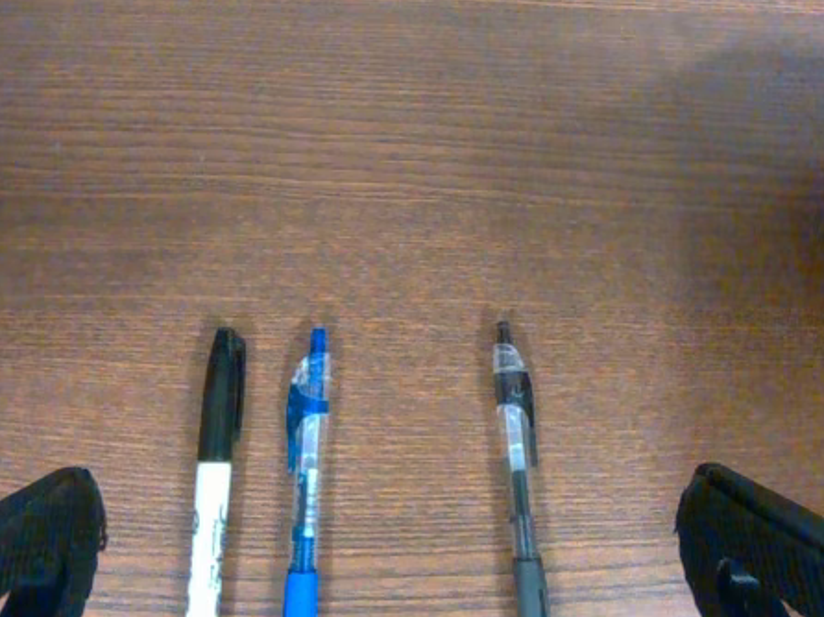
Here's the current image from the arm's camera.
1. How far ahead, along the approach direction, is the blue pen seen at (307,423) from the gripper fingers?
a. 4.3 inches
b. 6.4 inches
a.
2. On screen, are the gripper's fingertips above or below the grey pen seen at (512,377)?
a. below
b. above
a.
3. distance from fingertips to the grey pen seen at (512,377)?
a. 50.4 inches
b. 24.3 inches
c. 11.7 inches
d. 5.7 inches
d.
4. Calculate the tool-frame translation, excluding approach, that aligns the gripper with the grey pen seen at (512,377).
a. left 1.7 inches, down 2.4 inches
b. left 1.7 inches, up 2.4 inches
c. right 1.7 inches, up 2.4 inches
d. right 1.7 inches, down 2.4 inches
d.
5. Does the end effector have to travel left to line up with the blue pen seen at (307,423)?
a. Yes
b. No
a.
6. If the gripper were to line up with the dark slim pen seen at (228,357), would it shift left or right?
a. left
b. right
a.
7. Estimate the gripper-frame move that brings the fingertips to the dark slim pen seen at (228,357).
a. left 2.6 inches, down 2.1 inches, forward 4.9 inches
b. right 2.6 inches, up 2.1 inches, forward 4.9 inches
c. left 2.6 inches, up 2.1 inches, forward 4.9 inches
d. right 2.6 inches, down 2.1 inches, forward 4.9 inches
a.
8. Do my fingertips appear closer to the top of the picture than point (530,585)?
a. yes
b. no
a.
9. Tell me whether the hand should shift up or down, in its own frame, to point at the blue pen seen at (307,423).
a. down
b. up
a.
